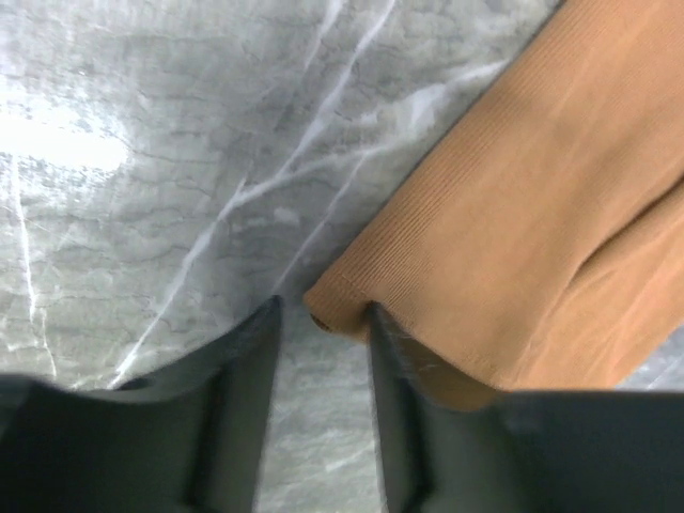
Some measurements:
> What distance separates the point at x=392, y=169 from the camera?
141 mm.
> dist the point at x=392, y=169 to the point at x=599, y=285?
118 mm.
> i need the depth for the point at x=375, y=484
226 mm.
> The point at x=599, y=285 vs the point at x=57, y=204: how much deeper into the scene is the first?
73 mm.
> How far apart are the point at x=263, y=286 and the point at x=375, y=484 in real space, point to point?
146 mm.
